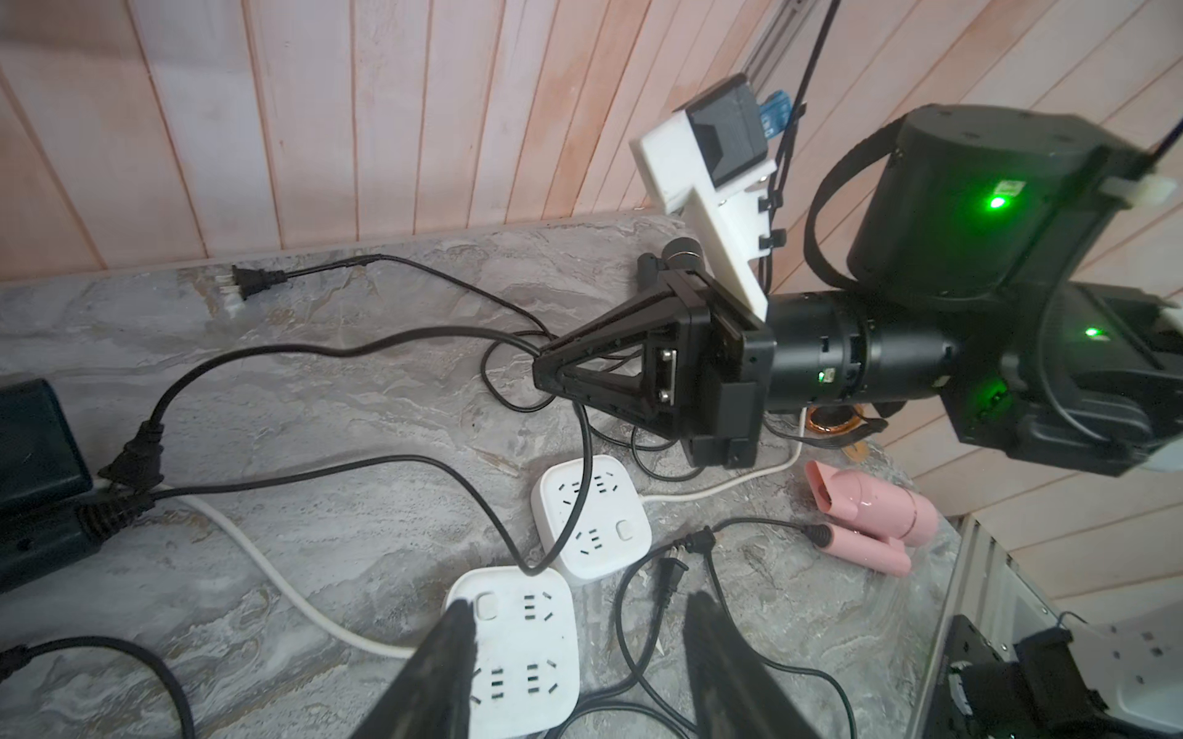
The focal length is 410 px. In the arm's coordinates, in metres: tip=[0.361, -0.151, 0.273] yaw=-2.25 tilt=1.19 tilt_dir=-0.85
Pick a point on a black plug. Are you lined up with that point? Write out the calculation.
Black plug: pixel (133, 470)
Going straight down, the gripper lands at: (440, 697)
Error right in the picture ≈ -0.216 m
Error up in the picture ≈ 0.106 m
Picture right, in the arm's axes = (cos(yaw), sin(yaw)) = (cos(-2.25), sin(-2.25)) = (-0.628, -0.778)
Picture up, in the arm's axes = (-sin(yaw), cos(yaw)) = (0.778, -0.628)
Move = error right · picture right + error up · picture up = -0.216 · (-0.628, -0.778) + 0.106 · (0.778, -0.628) = (0.218, 0.101) m
Goal = tip + move = (0.361, -0.151) + (0.218, 0.101) = (0.579, -0.050) m
Distance to move = √(0.218² + 0.101²) = 0.240 m
Lined up (within 0.02 m)? 0.240 ≥ 0.02, so no
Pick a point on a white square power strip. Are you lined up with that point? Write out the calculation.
White square power strip: pixel (524, 609)
Going straight down, the gripper lands at: (440, 697)
Error right in the picture ≈ 0.046 m
Error up in the picture ≈ 0.048 m
Picture right, in the arm's axes = (cos(yaw), sin(yaw)) = (cos(-2.25), sin(-2.25)) = (-0.628, -0.778)
Picture up, in the arm's axes = (-sin(yaw), cos(yaw)) = (0.778, -0.628)
Move = error right · picture right + error up · picture up = 0.046 · (-0.628, -0.778) + 0.048 · (0.778, -0.628) = (0.008, -0.066) m
Goal = tip + move = (0.361, -0.151) + (0.008, -0.066) = (0.369, -0.217) m
Distance to move = √(0.008² + (-0.066)²) = 0.066 m
Lined up (within 0.02 m)? 0.066 ≥ 0.02, so no
